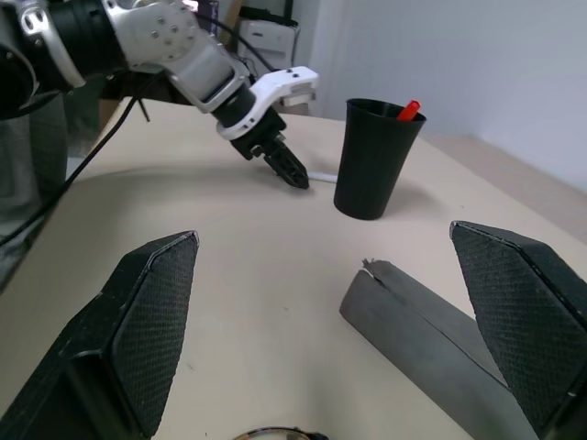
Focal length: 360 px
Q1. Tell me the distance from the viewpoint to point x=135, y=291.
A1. 2.5 inches

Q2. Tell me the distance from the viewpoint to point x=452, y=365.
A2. 8.1 inches

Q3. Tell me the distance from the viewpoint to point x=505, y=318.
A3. 3.0 inches

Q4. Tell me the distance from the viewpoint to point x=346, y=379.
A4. 8.5 inches

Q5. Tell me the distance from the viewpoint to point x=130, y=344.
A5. 2.4 inches

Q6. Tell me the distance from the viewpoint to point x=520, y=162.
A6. 28.3 inches

